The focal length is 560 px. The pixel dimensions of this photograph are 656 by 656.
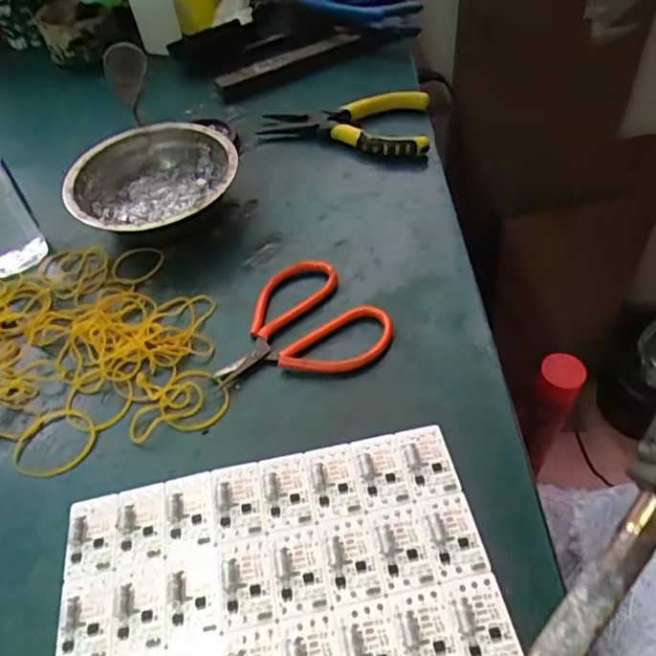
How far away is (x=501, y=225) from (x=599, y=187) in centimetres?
14.5

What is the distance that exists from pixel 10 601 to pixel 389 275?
285 mm

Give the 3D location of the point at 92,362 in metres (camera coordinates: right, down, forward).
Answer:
(-0.150, 0.022, 0.353)

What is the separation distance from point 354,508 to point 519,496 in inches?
3.33

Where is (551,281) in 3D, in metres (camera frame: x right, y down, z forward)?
(0.396, -0.082, 0.984)

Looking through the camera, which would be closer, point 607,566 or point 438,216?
point 607,566

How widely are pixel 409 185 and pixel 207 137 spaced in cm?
16.5

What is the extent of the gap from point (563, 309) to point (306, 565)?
902 millimetres

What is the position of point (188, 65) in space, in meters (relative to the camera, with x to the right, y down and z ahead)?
(-0.138, -0.261, 0.552)

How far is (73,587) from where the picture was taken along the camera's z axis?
0.271 metres

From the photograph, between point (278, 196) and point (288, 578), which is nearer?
point (288, 578)

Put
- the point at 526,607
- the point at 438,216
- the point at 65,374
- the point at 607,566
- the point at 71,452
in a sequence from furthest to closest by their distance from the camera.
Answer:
1. the point at 438,216
2. the point at 65,374
3. the point at 71,452
4. the point at 526,607
5. the point at 607,566

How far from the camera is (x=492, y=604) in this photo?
0.253 m

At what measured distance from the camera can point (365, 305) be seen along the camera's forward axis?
366 millimetres

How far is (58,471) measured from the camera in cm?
31.0

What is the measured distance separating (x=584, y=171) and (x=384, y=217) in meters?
0.500

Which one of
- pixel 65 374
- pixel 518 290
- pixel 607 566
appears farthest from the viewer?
pixel 518 290

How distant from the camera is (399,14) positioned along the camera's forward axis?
51.6cm

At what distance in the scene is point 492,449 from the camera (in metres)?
0.303

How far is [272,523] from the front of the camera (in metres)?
0.282

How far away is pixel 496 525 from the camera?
0.277m

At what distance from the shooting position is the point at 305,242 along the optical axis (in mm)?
411

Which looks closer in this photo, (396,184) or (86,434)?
(86,434)
